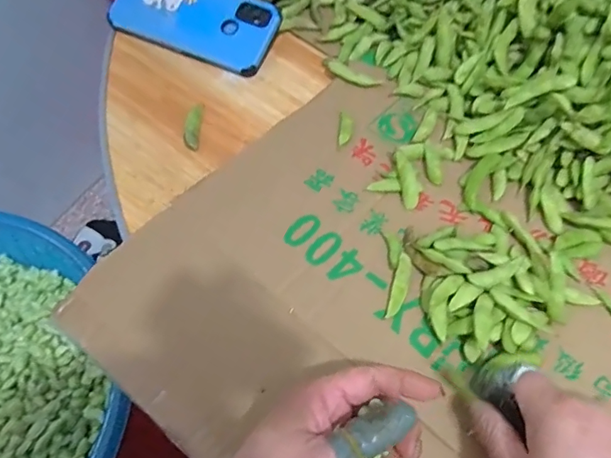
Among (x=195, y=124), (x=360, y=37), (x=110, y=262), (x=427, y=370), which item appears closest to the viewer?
(x=427, y=370)

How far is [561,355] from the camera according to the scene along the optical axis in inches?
13.15

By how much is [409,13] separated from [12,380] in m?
0.515

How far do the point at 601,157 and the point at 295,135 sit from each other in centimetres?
26.1

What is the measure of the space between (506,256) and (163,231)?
0.268m

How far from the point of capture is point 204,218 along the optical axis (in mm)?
386

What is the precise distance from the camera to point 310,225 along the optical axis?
0.390 meters

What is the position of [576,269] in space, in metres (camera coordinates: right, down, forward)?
(0.220, 0.033, 0.368)

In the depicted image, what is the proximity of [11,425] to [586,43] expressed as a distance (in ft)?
1.988

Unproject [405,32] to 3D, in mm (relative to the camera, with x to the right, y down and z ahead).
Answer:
(100, -192, 480)

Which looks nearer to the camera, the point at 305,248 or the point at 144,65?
the point at 305,248

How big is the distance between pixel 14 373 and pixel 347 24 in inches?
18.67

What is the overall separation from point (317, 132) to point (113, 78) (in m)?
0.198

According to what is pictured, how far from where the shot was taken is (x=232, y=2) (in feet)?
1.633

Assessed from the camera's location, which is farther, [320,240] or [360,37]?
[360,37]

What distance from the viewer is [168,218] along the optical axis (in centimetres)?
38.8

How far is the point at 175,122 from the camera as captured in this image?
44.8cm

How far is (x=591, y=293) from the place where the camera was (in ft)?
1.174

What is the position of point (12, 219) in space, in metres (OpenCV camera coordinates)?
(-0.319, -0.008, 0.552)

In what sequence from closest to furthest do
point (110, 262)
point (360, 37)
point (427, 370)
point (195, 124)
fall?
1. point (427, 370)
2. point (110, 262)
3. point (195, 124)
4. point (360, 37)

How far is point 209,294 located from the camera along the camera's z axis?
1.177 ft

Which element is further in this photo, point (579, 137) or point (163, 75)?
point (163, 75)

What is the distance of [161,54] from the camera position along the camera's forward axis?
0.481 meters
